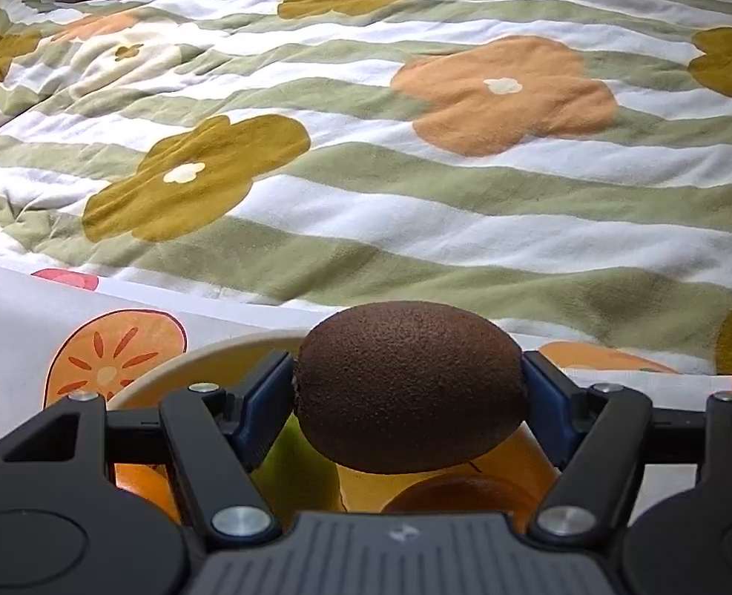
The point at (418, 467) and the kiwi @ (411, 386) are two centimetres apart.
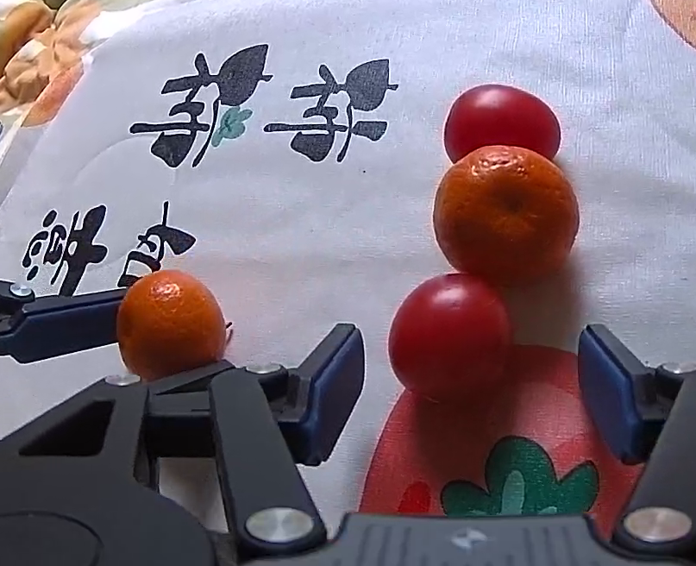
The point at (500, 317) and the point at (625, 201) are six centimetres apart.
